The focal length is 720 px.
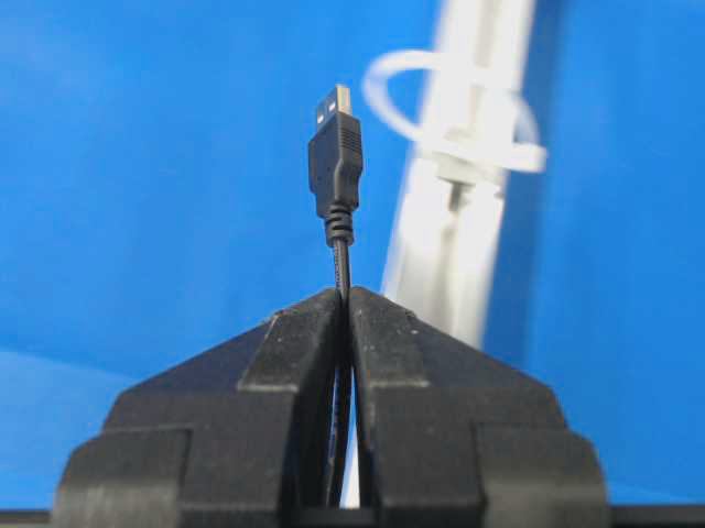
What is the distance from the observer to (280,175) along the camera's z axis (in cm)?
27.1

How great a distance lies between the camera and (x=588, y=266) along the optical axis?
0.261m

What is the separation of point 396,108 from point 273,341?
19.4 cm

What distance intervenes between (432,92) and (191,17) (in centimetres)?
11.0

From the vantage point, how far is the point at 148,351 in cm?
24.2

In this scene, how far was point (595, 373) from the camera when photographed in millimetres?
245

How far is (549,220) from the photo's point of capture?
0.268 m

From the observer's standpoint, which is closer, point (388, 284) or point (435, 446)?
point (435, 446)

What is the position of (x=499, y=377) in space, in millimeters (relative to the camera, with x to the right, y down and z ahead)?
(19, 13, 88)

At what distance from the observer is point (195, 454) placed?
0.229 ft

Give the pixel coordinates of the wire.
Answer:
[339, 263]

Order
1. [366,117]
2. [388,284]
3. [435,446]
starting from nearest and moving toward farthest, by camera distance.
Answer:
[435,446] → [388,284] → [366,117]

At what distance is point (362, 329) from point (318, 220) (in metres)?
0.152

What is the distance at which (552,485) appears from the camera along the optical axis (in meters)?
0.067

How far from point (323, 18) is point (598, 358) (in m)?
0.176

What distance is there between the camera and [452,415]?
77 millimetres

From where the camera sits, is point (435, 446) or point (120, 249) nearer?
point (435, 446)

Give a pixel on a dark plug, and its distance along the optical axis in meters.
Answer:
(336, 154), 0.170 meters

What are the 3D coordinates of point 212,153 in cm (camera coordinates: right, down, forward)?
(-5.2, -4.6, 27.3)
